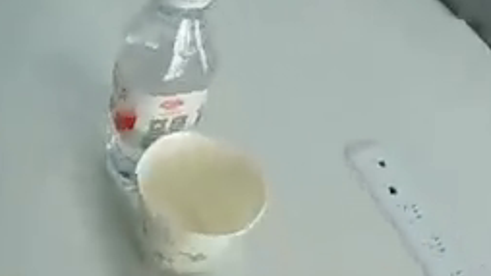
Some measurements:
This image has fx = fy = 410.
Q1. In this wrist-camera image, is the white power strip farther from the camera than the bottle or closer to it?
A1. farther

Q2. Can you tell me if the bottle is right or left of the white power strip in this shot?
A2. left

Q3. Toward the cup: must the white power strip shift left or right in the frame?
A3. left

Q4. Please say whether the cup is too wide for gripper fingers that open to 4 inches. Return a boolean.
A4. false

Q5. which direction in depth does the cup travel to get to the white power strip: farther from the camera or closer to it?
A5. farther

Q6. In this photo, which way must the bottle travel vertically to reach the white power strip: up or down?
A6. down

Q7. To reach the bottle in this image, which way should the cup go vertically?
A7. up

